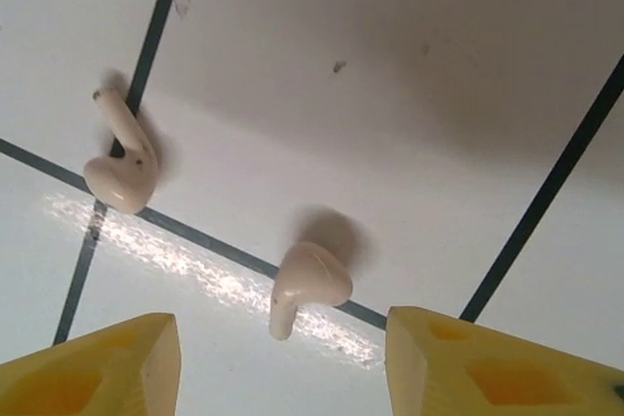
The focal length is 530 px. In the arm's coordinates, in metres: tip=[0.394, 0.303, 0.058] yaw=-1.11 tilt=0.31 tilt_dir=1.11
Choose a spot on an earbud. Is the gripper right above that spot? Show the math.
Earbud: at (312, 274)
Going straight down, the gripper lands at: (306, 254)
Offset right in the picture ≈ 0.001 m
Offset up in the picture ≈ -0.004 m
Picture right, in the arm's axes = (cos(yaw), sin(yaw)) = (cos(-1.11), sin(-1.11)) = (0.445, -0.896)
Picture up, in the arm's axes = (-sin(yaw), cos(yaw)) = (0.896, 0.445)
Move = offset right × picture right + offset up × picture up = 0.001 × (0.445, -0.896) + (-0.004) × (0.896, 0.445) = (-0.003, -0.003) m
Target = tip + move = (0.394, 0.303) + (-0.003, -0.003) = (0.391, 0.300) m
Distance to move = √((-0.003)² + (-0.003)²) = 0.004 m
Lined up (within 0.02 m)? 0.004 < 0.02, so yes
